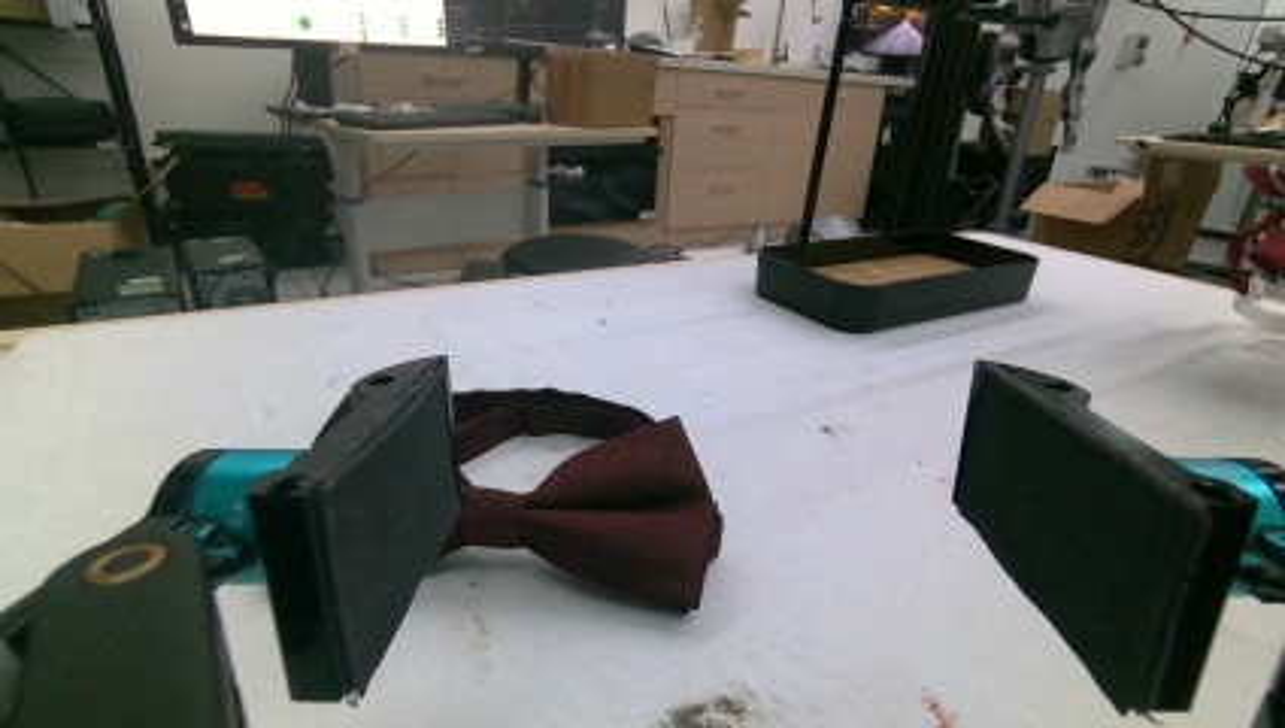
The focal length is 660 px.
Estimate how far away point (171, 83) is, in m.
2.46
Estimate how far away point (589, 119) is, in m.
1.64
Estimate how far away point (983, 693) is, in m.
0.16
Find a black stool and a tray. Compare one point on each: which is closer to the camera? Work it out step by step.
Black stool: pixel (568, 250), depth ≈ 139.7 cm
Tray: pixel (934, 289), depth ≈ 41.1 cm
Depths: 41.1 < 139.7
Answer: tray
